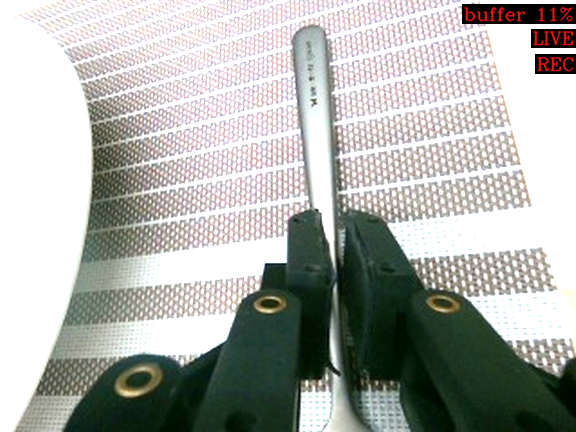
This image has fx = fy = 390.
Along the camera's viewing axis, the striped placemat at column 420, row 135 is 120 mm out.
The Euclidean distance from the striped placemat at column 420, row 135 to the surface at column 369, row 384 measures 74 mm.
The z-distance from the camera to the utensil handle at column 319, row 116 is 130 mm.
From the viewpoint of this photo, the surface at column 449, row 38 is 128 mm away.
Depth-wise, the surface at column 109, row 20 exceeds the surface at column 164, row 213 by 52 mm.
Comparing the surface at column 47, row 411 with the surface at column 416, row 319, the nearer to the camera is the surface at column 416, row 319.
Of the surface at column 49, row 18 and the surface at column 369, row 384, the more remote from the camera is the surface at column 49, row 18.
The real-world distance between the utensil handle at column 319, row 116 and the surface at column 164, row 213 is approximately 65 mm.
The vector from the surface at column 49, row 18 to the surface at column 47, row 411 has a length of 197 mm.
